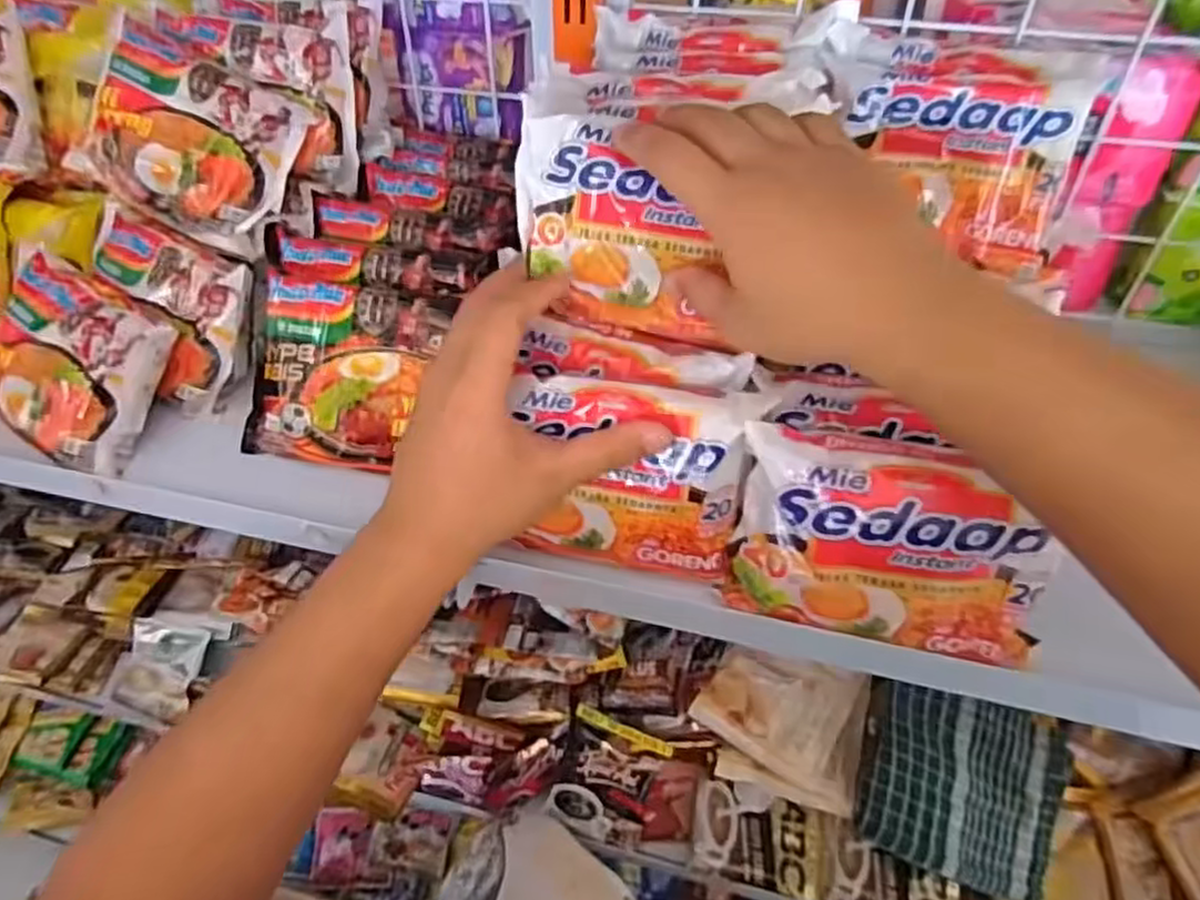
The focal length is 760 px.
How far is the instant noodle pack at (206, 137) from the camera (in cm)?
48.7
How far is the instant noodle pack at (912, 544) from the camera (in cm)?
33.8
